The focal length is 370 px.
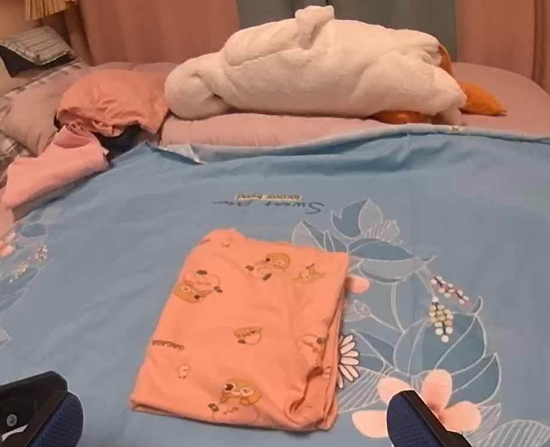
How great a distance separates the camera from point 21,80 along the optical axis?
111.5 cm

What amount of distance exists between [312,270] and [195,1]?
1403 millimetres

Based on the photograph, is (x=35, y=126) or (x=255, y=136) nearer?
(x=255, y=136)

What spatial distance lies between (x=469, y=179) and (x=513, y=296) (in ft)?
0.806

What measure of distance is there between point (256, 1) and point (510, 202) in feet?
3.988

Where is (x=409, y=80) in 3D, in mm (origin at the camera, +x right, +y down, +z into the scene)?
(253, -274, 617)

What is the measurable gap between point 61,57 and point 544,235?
1762mm

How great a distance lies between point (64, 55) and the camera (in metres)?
1.335

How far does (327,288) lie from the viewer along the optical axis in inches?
13.26

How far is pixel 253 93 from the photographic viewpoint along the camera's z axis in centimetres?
69.6

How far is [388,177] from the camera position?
59.1 cm

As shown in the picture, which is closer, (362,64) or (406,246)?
(406,246)

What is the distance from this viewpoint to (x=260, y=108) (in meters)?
0.730

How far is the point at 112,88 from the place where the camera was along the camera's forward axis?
787 millimetres

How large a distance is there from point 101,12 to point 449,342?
183.0 centimetres

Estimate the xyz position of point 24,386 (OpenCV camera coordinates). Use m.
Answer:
(-0.099, 0.061, 0.108)

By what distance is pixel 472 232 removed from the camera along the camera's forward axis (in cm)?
46.1

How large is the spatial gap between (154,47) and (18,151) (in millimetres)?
802

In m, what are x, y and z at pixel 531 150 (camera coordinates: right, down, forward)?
(0.474, -0.159, 0.548)

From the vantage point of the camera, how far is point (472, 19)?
40.58 inches

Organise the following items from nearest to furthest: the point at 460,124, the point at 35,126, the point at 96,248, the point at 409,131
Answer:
the point at 96,248 < the point at 409,131 < the point at 460,124 < the point at 35,126

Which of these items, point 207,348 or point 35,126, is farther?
point 35,126

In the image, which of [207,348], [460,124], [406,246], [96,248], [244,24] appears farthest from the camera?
[244,24]
